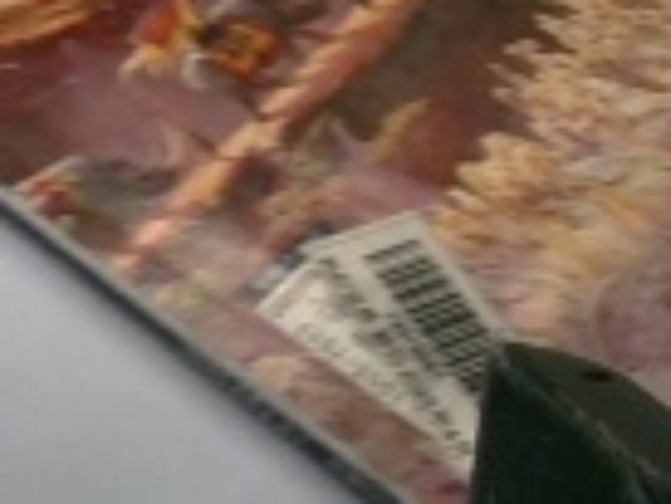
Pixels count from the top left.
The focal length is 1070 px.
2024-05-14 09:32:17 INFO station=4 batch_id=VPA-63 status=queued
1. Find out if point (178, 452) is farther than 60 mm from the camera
Yes.
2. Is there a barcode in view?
Yes, there is a barcode on a white label.
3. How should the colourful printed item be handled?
Grip it gently by its edge so the cover doesn't bend or crease.
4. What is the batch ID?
VPA-63
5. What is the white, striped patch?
It is a barcode label.
